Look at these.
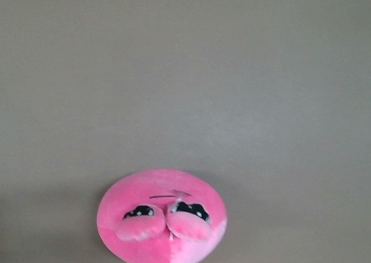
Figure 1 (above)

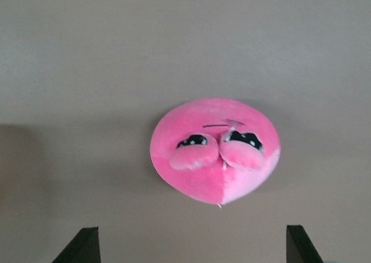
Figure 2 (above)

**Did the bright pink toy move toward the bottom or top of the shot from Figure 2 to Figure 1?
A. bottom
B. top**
A. bottom

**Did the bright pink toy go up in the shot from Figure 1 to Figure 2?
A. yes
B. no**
A. yes

